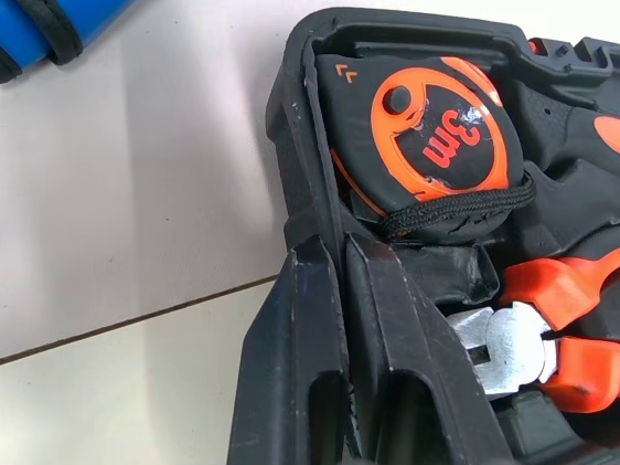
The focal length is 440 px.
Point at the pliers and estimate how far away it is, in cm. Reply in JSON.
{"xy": [514, 347], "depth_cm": 10.6}
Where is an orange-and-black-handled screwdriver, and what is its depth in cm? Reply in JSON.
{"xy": [558, 131], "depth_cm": 14.0}
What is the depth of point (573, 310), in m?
0.111
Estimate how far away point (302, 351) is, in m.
0.062
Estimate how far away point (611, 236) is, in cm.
12.5
